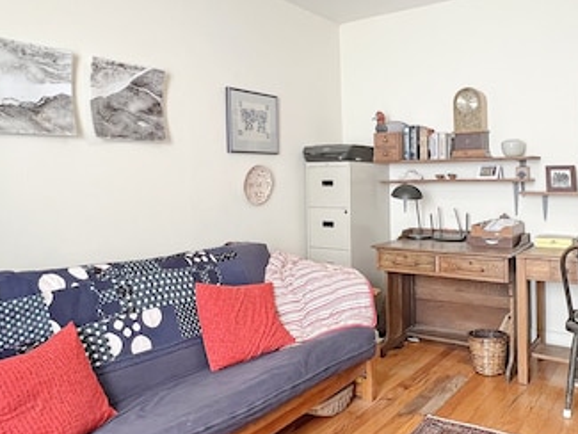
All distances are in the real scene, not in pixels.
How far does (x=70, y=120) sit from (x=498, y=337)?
2.59m

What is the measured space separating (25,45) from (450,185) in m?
2.65

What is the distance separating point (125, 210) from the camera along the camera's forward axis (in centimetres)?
278

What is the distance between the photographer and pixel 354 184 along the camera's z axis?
11.9 feet

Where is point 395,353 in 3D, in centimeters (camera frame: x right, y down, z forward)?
(76, 96, 351)

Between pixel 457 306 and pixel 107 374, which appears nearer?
pixel 107 374

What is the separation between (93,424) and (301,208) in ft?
7.36

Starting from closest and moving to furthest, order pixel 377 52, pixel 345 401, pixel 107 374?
pixel 107 374 → pixel 345 401 → pixel 377 52

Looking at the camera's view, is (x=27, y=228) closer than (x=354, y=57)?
Yes

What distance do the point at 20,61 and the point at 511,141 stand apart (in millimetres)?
2714

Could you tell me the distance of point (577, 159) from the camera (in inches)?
123

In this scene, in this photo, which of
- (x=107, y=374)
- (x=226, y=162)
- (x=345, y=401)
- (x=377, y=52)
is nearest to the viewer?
(x=107, y=374)

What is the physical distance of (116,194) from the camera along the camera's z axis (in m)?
2.75

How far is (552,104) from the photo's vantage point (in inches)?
128

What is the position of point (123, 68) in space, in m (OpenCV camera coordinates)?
(-0.78, -0.72, 2.77)

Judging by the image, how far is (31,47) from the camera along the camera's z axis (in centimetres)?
243

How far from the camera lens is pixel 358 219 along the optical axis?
3639mm

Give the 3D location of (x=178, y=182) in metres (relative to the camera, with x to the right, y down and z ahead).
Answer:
(-0.58, -0.18, 3.03)

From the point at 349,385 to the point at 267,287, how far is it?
67 centimetres

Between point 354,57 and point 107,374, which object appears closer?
point 107,374

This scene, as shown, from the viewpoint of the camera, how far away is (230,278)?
2.77 meters

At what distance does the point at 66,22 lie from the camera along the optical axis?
8.47 feet

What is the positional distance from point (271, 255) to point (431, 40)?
201 cm
